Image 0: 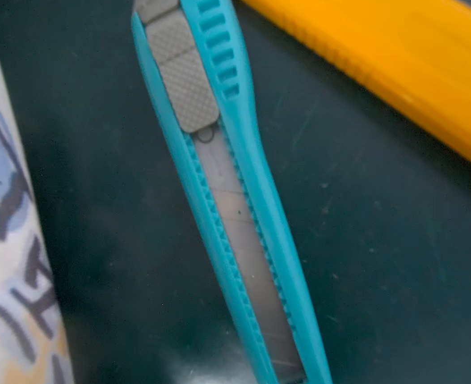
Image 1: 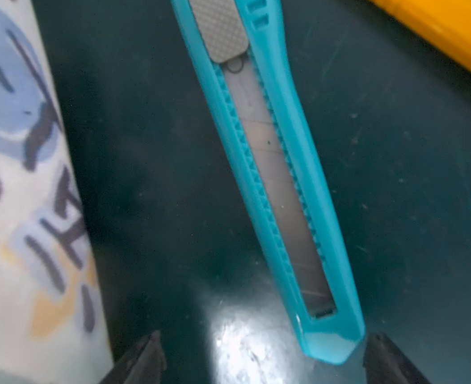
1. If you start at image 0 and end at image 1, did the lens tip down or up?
Down
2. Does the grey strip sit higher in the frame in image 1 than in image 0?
Yes
